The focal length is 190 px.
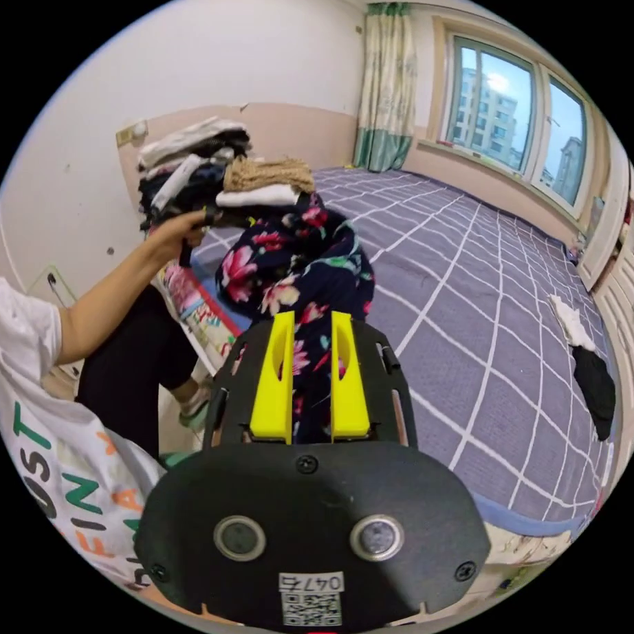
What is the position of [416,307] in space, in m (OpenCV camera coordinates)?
(0.243, -0.024, 0.434)

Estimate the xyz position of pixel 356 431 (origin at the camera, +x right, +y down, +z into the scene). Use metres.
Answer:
(0.014, 0.040, 0.060)

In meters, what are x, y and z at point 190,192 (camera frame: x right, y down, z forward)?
(-0.473, -0.462, 0.540)

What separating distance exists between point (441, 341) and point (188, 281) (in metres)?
0.662

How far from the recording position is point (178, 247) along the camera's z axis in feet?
1.033

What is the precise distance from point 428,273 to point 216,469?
24.93 inches

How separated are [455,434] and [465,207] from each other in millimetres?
1659

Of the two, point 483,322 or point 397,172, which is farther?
point 397,172

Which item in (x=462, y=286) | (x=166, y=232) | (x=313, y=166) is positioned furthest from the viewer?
(x=313, y=166)

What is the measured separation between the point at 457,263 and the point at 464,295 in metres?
0.190

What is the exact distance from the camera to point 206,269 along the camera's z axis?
48.9 centimetres

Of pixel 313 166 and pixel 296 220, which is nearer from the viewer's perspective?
pixel 296 220

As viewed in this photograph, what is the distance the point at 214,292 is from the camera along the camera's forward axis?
16.95 inches

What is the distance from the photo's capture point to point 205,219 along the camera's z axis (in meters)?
0.315

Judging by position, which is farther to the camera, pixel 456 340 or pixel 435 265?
pixel 435 265

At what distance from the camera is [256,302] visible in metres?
0.369

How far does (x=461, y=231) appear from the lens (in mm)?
778

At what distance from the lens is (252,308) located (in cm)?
37.9

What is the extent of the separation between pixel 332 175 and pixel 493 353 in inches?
64.98

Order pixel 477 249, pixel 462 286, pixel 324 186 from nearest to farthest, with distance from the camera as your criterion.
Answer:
pixel 462 286 → pixel 477 249 → pixel 324 186

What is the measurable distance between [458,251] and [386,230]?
12.70 inches

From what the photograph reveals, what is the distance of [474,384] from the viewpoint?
306mm

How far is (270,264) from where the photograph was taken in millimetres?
332
